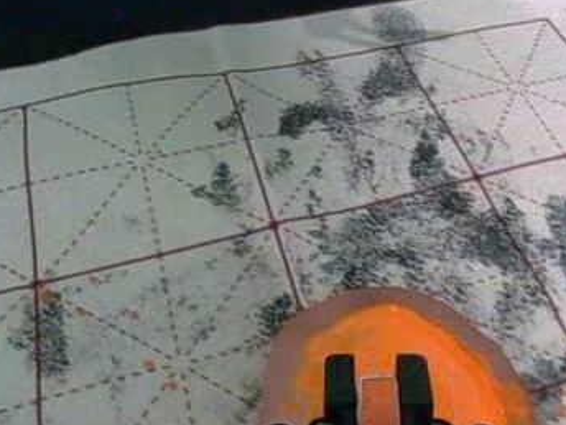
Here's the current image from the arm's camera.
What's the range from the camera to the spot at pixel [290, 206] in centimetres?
28.9 cm
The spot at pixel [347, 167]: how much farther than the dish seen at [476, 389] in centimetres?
8.2 cm
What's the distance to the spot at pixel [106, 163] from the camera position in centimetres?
30.4 cm
